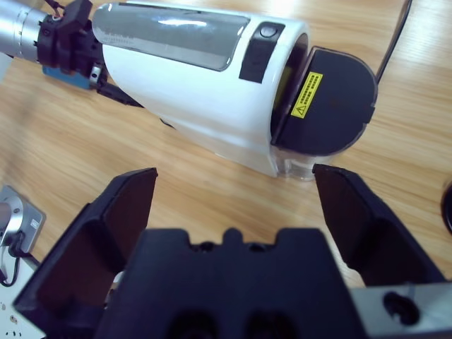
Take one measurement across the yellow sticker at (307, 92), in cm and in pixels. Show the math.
Real size ≈ 4.6 cm
Opposite edges: (297, 117), (316, 73)
Size in the image = √((316 - 297)² + (117 - 73)²) = 48 px
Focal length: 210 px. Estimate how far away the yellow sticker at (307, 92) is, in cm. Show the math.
Depth = focal length × real size / size in the image = 210 × 4.6 / 48 = 20.1 cm
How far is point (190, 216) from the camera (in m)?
0.384
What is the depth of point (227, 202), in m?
0.371
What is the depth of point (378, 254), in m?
0.075
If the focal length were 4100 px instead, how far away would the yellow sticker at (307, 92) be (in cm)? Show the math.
Depth = focal length × real size / size in the image = 4100 × 4.6 / 48 = 392.9 cm
